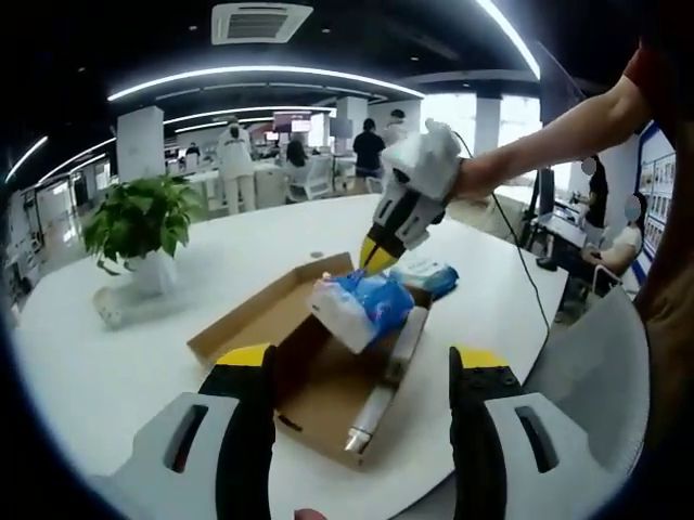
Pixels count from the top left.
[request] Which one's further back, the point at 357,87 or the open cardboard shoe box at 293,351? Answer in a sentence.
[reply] Measured from the camera, the farther of the point at 357,87 and the open cardboard shoe box at 293,351 is the point at 357,87.
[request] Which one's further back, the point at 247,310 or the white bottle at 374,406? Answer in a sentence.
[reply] Measured from the camera, the farther of the point at 247,310 and the white bottle at 374,406 is the point at 247,310.
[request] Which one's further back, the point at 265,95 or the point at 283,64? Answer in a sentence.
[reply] Measured from the camera, the farther of the point at 265,95 and the point at 283,64 is the point at 265,95.
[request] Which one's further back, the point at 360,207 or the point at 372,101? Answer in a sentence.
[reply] Measured from the camera, the farther of the point at 360,207 and the point at 372,101 is the point at 372,101.
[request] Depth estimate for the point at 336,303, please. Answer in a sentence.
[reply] The range from the camera to the point at 336,303 is 25.7 cm.
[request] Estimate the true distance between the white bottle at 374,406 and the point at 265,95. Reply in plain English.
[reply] Straight-line distance, the white bottle at 374,406 to the point at 265,95: 675.9 cm.
